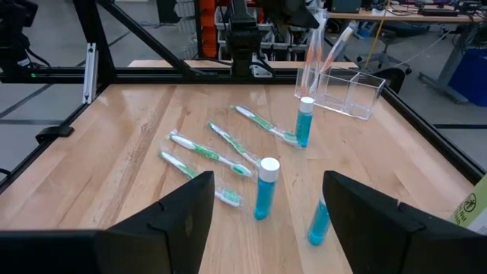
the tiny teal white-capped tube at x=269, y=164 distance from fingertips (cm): 17.8
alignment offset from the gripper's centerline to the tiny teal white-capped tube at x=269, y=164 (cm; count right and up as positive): 1.8, -7.3
